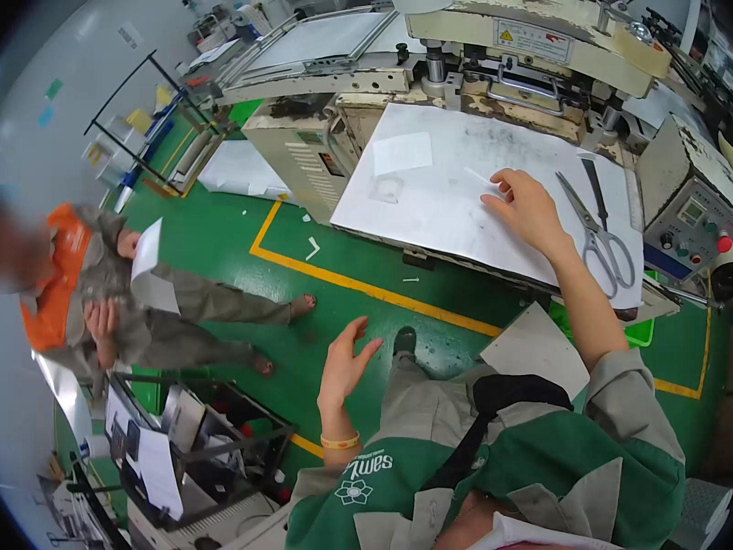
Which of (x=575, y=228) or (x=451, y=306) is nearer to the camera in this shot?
(x=575, y=228)

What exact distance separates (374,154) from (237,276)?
58.62 inches

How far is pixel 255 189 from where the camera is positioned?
1656mm

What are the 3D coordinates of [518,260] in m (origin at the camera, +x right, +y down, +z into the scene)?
(0.211, -0.020, 0.352)

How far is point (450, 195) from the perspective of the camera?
409mm

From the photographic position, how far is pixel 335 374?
37.7 centimetres

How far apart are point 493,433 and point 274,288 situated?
4.756 ft

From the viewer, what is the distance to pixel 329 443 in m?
0.344

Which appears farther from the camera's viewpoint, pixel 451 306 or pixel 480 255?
pixel 451 306

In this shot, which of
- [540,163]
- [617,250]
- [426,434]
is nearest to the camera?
[426,434]

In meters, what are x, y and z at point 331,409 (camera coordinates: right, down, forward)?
(-0.050, 0.184, 0.357)

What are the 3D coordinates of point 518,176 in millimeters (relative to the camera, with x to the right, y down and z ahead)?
(201, -131, 320)

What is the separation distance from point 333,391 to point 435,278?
3.307ft

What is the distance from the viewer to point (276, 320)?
4.482ft

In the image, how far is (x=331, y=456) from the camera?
1.120 feet

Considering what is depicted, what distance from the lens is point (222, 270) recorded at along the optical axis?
1.808 meters

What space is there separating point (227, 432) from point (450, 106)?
1.254 meters

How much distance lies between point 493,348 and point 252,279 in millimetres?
1358

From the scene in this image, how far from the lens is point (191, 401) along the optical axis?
913 millimetres

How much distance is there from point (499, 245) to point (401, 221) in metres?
0.148

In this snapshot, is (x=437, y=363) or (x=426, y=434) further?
(x=437, y=363)

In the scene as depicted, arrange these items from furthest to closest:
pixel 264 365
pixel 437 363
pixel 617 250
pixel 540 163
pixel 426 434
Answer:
pixel 264 365 → pixel 437 363 → pixel 540 163 → pixel 617 250 → pixel 426 434

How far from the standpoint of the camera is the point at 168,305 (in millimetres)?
606
